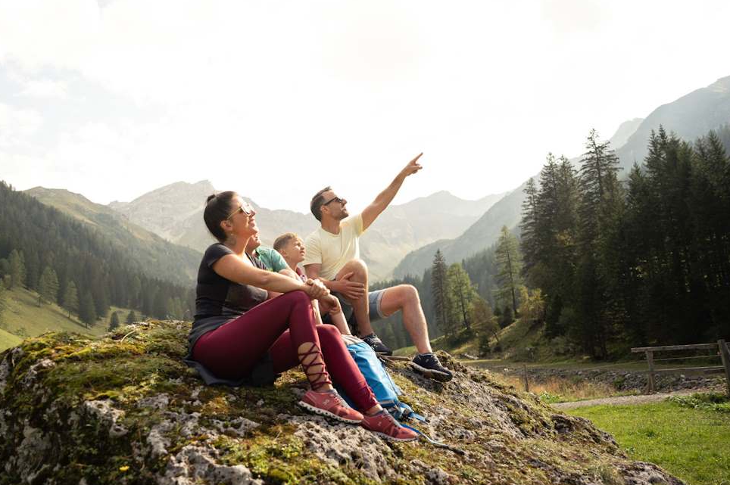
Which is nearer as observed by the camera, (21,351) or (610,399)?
(21,351)

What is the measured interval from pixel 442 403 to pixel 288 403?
86.6 inches

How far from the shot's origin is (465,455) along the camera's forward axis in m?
3.65

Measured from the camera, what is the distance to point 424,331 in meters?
5.97

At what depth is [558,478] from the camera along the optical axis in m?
3.66

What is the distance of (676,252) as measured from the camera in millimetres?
35749

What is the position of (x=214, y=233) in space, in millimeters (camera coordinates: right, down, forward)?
(-1400, -81, 4240)

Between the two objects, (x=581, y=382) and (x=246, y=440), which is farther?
(x=581, y=382)

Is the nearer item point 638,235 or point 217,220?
point 217,220

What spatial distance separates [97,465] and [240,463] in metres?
0.93

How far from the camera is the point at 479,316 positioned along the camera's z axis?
61.5 meters

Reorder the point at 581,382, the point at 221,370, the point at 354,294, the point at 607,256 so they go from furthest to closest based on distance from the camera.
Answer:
the point at 607,256, the point at 581,382, the point at 354,294, the point at 221,370

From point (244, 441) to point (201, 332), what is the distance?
126cm

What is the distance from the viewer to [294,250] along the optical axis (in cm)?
577

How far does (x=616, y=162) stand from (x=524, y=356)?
2233 cm

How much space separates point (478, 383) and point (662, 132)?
52693 mm

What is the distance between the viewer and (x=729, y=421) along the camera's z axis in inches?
416

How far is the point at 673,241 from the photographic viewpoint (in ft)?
118

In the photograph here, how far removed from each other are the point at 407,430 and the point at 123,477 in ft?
6.59

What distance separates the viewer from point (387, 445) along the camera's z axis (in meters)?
3.38

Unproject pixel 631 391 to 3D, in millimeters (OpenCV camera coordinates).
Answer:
(11511, 6479, 19884)

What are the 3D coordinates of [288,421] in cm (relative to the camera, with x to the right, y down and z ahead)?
(-56, 131, 329)

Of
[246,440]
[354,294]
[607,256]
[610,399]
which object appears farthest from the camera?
[607,256]
